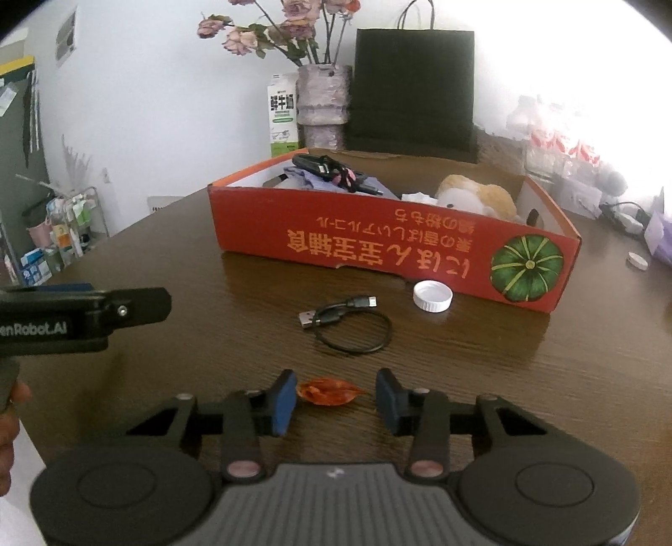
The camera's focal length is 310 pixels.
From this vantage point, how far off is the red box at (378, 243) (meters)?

Approximately 0.244 m

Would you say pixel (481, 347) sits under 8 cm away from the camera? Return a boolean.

False

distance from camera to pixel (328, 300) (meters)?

Approximately 0.242 m

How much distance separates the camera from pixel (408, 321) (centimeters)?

Approximately 22.1 cm

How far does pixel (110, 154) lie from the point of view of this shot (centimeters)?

Approximately 111.1 cm

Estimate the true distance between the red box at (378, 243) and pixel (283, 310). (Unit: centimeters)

Approximately 9.1 cm

